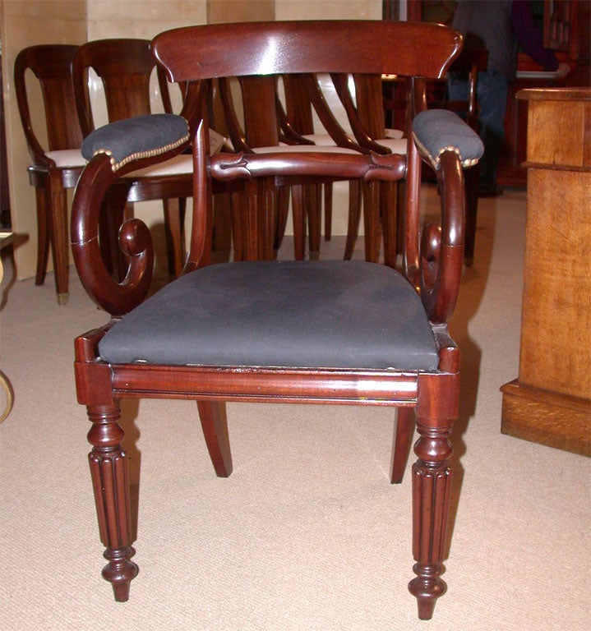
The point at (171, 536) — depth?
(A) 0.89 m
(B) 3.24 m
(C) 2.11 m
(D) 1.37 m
C
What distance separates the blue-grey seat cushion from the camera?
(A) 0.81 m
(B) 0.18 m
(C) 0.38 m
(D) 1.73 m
D
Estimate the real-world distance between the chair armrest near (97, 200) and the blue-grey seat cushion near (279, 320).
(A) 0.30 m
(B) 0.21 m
A
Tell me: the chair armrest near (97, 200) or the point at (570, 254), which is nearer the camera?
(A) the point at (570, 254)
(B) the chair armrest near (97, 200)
B
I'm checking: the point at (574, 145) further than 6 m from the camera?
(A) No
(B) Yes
A
